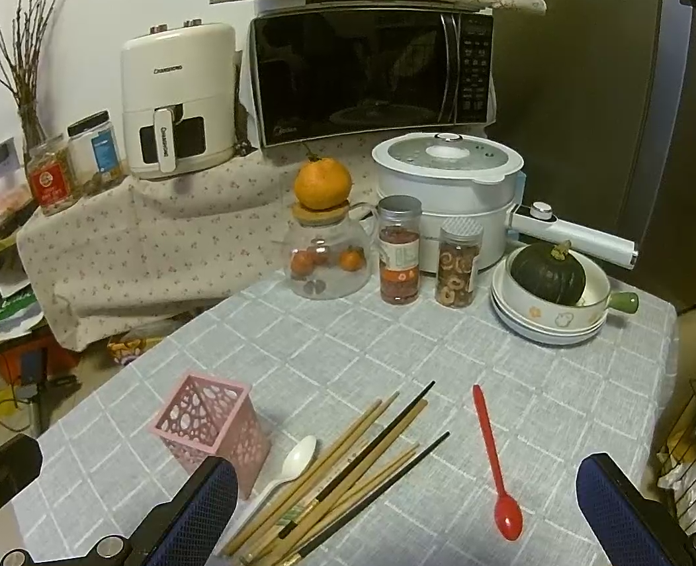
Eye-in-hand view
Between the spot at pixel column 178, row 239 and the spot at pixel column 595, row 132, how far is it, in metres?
around 0.865 metres

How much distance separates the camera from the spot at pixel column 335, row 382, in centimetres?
around 47.4 centimetres

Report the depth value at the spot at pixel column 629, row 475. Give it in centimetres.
around 31.9 centimetres

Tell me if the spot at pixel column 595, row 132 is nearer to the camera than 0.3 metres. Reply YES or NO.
NO

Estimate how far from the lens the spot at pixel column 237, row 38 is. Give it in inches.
around 28.0 inches

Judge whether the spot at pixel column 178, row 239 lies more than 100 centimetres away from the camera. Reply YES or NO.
NO

